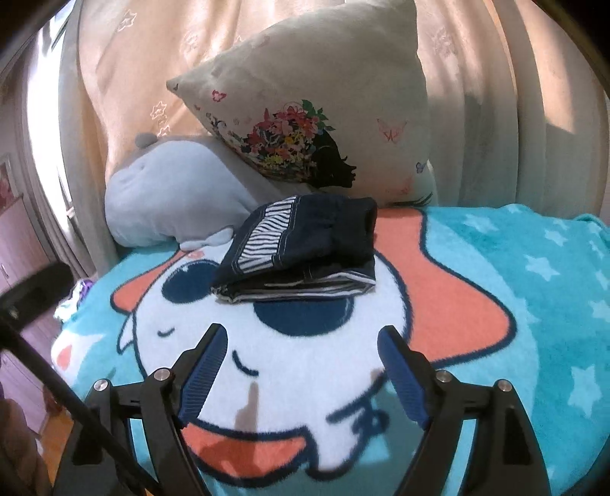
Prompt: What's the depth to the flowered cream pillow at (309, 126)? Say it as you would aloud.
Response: Ten inches

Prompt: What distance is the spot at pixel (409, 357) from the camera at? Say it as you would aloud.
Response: Three inches

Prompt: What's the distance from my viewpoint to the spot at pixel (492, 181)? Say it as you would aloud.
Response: Twelve inches

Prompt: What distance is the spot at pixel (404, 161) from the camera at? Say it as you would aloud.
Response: Eleven inches

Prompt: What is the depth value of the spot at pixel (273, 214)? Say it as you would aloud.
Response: Eleven inches

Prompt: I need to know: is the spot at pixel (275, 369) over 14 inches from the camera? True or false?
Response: False

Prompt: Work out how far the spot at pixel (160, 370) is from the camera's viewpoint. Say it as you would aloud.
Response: Three inches

